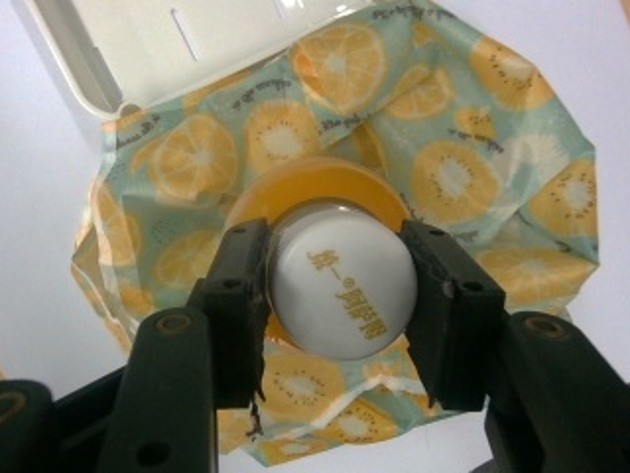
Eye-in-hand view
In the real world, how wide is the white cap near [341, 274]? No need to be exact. It measures about 3cm.
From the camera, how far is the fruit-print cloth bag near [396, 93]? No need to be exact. The camera is 23cm from the fruit-print cloth bag near [396, 93].
